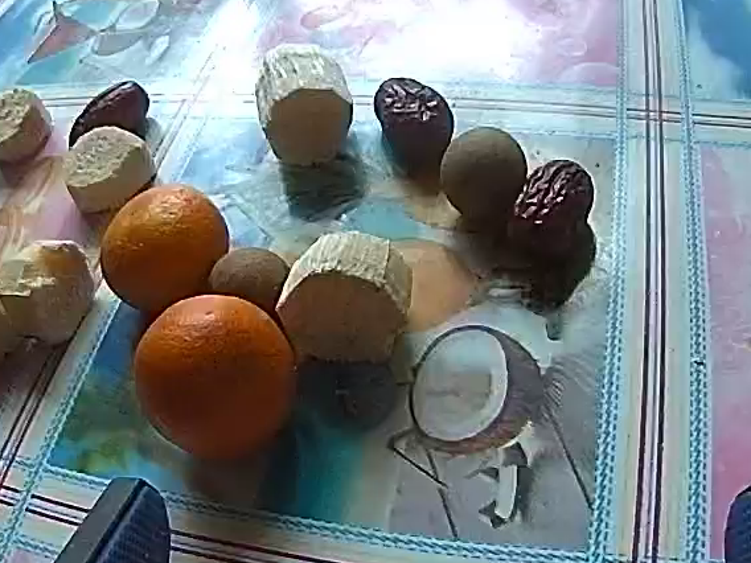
To spot the brown round fruit at pixel (x=253, y=271) near the beginning of an edge-to-edge sweep of the photo, should the sweep begin at the left or right edge?

left

Would cropping away the left half of the photo leave the orange at pixel (x=209, y=361) in it?

no

Could the gripper sweep through the whole right half of the photo and hit the brown round fruit at pixel (x=253, y=271)?

no

